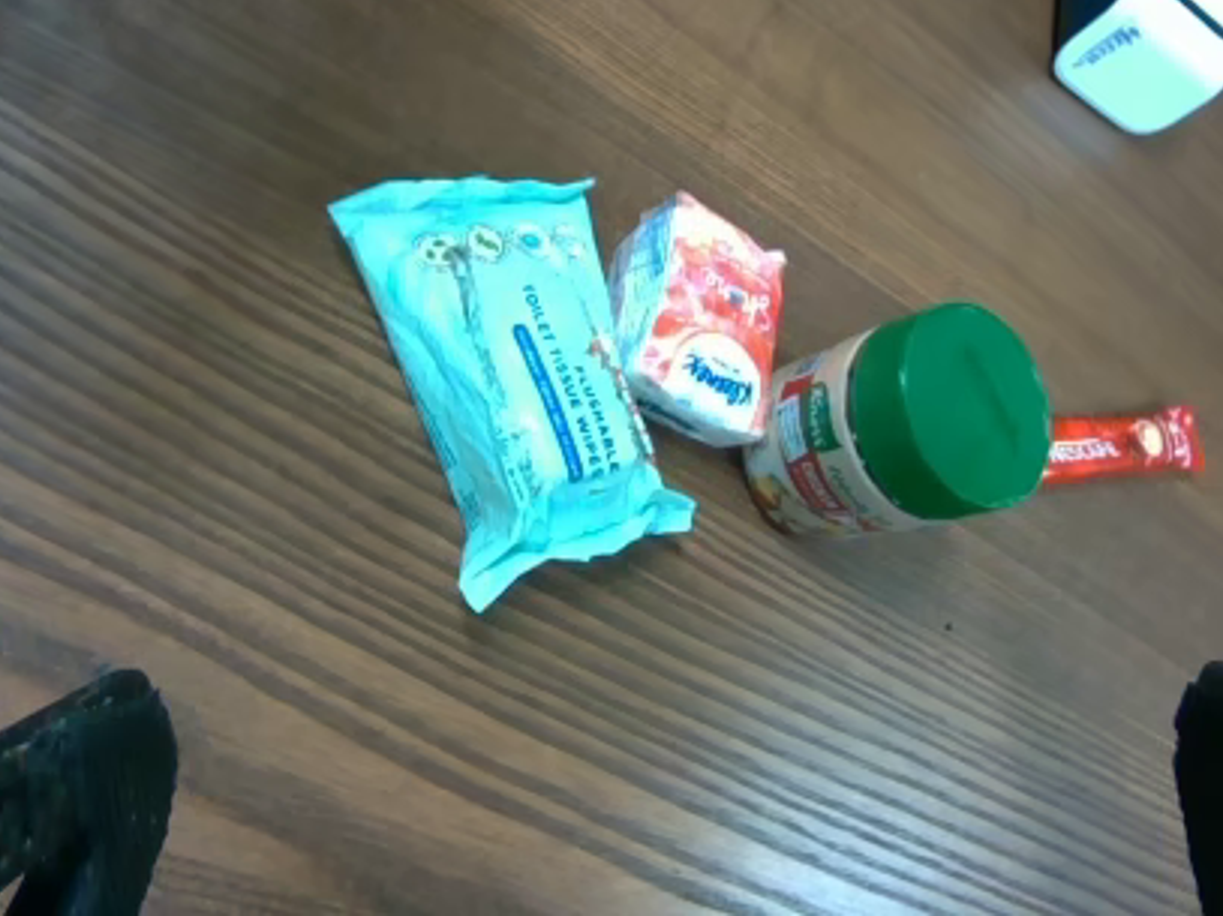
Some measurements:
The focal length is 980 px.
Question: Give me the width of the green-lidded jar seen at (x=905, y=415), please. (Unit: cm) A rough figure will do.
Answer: 6

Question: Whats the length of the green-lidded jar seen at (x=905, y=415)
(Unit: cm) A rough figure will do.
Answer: 10

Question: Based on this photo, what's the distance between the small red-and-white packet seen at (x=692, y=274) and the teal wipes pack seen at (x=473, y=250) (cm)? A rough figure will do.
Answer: 7

